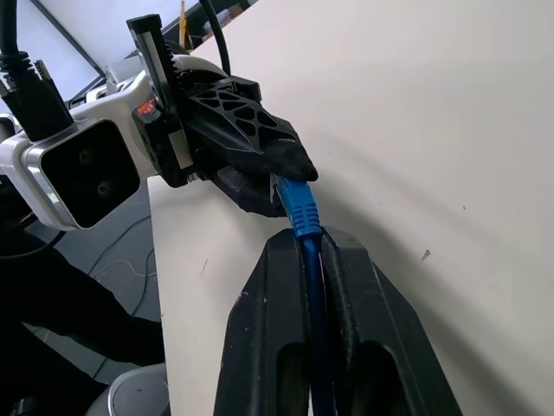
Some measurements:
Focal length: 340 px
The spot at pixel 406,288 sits 159 millimeters from the camera.
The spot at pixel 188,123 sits 151 millimeters from the camera.
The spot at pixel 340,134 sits 255 millimeters from the camera.
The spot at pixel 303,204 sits 97 millimeters from the camera.
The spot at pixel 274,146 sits 113 millimeters from the camera.
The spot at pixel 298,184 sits 105 millimeters from the camera.
